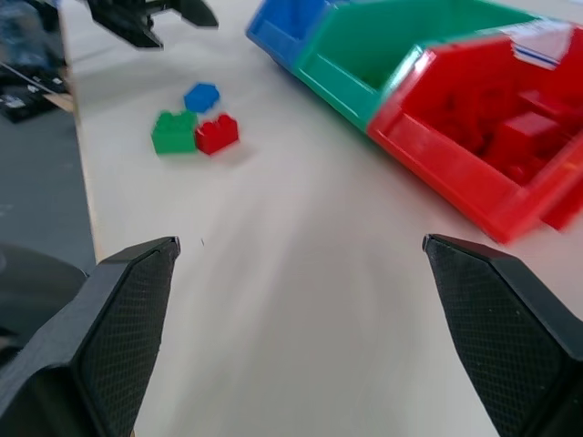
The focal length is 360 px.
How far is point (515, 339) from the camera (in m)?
0.066
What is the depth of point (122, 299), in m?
0.069
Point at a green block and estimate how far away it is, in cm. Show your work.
Pixel: (173, 134)
Edge pixels: (152, 132), (193, 132)
Size in pixels = 193 - 152 = 41 px
Physical size ≈ 3.1 cm
Depth = focal length × physical size / size in pixels = 360 × 3.1 / 41 = 27.2 cm
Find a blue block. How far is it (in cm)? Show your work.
Pixel: (203, 96)
Edge pixels: (192, 88), (212, 108)
Size in pixels = √((212 - 192)² + (108 - 88)²) = 28 px
Physical size ≈ 2.7 cm
Depth = focal length × physical size / size in pixels = 360 × 2.7 / 28 = 34.7 cm
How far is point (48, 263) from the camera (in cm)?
42.9
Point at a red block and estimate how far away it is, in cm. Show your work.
Pixel: (217, 134)
Edge pixels: (197, 144), (236, 123)
Size in pixels = √((236 - 197)² + (144 - 123)²) = 44 px
Physical size ≈ 3.5 cm
Depth = focal length × physical size / size in pixels = 360 × 3.5 / 44 = 28.6 cm
